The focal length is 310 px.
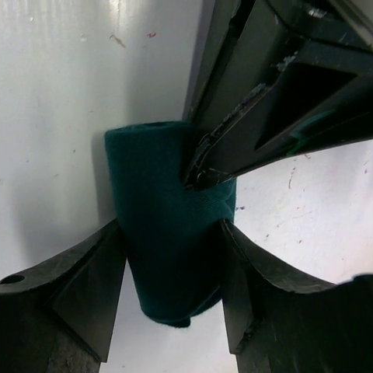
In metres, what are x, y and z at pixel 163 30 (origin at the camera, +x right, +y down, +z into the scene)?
(-0.010, -0.066, 0.127)

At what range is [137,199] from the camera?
0.12m

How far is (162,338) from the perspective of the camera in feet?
0.63

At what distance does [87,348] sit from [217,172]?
0.251 feet

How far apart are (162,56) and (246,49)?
0.06 m

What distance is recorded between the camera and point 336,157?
7.77 inches

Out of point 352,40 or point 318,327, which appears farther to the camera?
point 352,40

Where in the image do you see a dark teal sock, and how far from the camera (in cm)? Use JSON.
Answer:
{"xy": [160, 225], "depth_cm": 12.8}

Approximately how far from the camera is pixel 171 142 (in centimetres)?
12.0

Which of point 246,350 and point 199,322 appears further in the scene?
point 199,322

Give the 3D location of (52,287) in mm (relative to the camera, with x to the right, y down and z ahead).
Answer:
(-30, 23, 68)

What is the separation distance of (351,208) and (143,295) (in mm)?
166

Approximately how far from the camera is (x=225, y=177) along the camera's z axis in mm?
128

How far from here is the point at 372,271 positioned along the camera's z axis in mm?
266

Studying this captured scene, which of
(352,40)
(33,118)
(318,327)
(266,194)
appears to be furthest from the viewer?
(266,194)

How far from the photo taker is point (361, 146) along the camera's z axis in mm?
203

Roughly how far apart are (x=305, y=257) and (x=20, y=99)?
0.20m

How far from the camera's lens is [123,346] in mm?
180
